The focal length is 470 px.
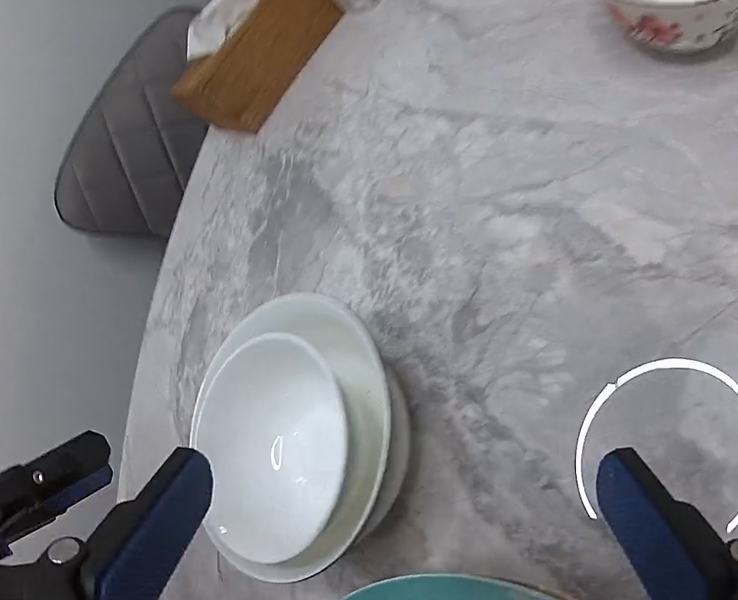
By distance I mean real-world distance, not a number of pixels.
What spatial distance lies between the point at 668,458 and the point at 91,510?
99.0cm

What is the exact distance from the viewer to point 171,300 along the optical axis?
19.25 inches

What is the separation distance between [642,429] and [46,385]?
3.101ft

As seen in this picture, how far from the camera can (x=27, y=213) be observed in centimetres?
74.3

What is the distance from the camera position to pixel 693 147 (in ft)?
0.686

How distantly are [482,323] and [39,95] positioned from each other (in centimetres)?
104.3

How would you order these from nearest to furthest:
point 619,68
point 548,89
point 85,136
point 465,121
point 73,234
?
point 619,68 → point 548,89 → point 465,121 → point 85,136 → point 73,234

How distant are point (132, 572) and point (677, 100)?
1.076 feet

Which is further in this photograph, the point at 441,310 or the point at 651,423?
the point at 441,310

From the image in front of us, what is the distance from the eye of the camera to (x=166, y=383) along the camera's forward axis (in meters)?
0.439

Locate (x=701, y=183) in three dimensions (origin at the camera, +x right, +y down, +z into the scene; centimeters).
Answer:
(17.8, -6.6, 20.1)

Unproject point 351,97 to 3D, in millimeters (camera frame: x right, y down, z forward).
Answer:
(-19, -192, 417)

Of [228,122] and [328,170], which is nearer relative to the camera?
[328,170]

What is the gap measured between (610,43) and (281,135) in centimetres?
33.1

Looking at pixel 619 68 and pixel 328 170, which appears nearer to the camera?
pixel 619 68

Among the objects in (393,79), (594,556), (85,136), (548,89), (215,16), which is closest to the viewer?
(594,556)

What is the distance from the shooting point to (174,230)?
550 millimetres

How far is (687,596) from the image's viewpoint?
55mm

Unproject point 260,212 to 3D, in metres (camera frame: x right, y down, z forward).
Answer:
(-0.103, -0.083, 0.434)

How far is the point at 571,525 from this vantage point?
0.187m

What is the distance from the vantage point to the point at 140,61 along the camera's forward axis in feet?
2.435

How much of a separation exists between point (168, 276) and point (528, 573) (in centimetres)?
47.8

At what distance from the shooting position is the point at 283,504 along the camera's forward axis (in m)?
0.239
